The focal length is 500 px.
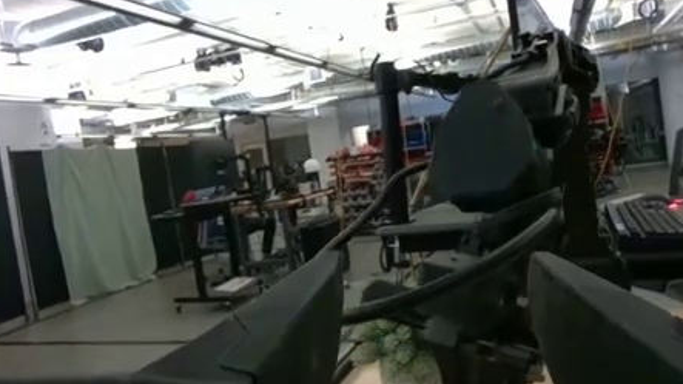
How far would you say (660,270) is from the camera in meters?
0.917

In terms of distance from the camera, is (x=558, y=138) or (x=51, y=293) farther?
(x=51, y=293)

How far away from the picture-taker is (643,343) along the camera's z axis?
0.062 meters

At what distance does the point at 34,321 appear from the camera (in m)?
4.625

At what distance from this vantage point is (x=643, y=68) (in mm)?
4551

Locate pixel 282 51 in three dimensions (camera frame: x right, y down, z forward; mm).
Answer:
(-595, -1461, 5256)

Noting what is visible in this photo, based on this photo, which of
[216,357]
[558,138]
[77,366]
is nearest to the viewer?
[216,357]

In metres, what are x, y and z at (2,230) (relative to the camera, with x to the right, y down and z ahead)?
(-2.810, 0.320, 4.431)

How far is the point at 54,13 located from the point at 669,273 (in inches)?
188.25

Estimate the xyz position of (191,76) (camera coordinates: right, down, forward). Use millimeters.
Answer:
(-1597, -1251, 5545)

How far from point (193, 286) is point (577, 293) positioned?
520.9 cm

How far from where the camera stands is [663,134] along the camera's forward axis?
14.890 feet

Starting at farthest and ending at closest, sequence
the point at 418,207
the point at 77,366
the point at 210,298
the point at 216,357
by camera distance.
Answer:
the point at 210,298 → the point at 77,366 → the point at 418,207 → the point at 216,357

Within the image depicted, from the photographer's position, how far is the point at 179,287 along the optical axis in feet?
16.525

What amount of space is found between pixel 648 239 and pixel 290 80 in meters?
4.906

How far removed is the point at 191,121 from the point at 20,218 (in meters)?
1.840

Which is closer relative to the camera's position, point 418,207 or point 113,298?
point 418,207

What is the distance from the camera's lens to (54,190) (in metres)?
4.854

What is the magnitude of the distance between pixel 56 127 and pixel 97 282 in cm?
159.7

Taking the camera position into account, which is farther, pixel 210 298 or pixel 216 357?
pixel 210 298

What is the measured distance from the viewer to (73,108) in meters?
5.320

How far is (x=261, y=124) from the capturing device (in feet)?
18.113

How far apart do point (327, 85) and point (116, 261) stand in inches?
110.74
